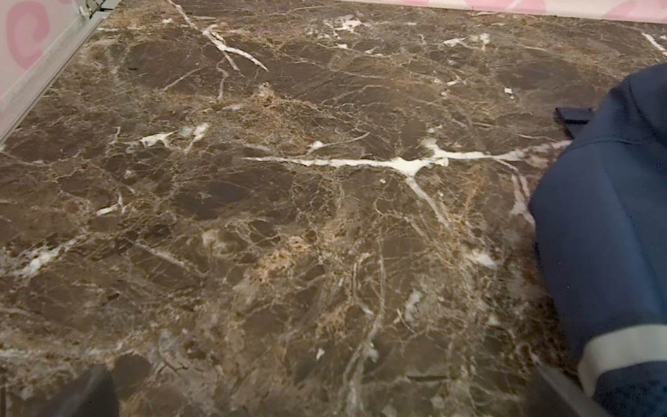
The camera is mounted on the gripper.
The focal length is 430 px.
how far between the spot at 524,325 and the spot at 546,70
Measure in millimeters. Approx. 206 millimeters.
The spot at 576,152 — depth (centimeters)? Approx. 20.4 centimeters.
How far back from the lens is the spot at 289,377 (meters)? Approx. 0.193 meters.
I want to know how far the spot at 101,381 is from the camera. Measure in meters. Approx. 0.092 meters.
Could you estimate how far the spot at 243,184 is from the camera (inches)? Approx. 9.9 inches.
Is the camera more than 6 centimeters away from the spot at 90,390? Yes.
